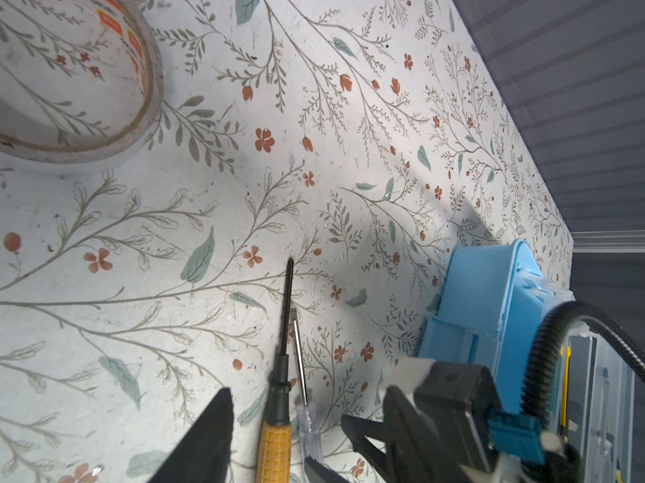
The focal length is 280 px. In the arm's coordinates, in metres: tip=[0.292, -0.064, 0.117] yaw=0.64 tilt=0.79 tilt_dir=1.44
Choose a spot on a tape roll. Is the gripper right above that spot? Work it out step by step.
Tape roll: at (36, 72)
Where the gripper would land: (208, 338)
Gap right in the picture ≈ -0.086 m
Gap up in the picture ≈ 0.129 m
Picture right, in the arm's axes = (cos(yaw), sin(yaw)) = (cos(0.64), sin(0.64)) = (0.802, 0.597)
Picture up, in the arm's axes = (-sin(yaw), cos(yaw)) = (-0.597, 0.802)
Move = gap right * picture right + gap up * picture up = -0.086 * (0.802, 0.597) + 0.129 * (-0.597, 0.802) = (-0.146, 0.052) m
Goal = tip + move = (0.292, -0.064) + (-0.146, 0.052) = (0.146, -0.012) m
Length of the move = sqrt((-0.146)^2 + 0.052^2) = 0.155 m
Lined up (within 0.02 m)? 0.155 >= 0.02, so no
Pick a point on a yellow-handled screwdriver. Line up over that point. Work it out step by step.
Yellow-handled screwdriver: at (275, 434)
Where the gripper would land: (208, 338)
Gap right in the picture ≈ 0.040 m
Gap up in the picture ≈ -0.061 m
Picture right, in the arm's axes = (cos(yaw), sin(yaw)) = (cos(0.64), sin(0.64)) = (0.802, 0.597)
Picture up, in the arm's axes = (-sin(yaw), cos(yaw)) = (-0.597, 0.802)
Move = gap right * picture right + gap up * picture up = 0.040 * (0.802, 0.597) + (-0.061) * (-0.597, 0.802) = (0.068, -0.025) m
Goal = tip + move = (0.292, -0.064) + (0.068, -0.025) = (0.360, -0.089) m
Length of the move = sqrt(0.068^2 + (-0.025)^2) = 0.072 m
Lined up to begin with (within 0.02 m)? 0.072 >= 0.02, so no
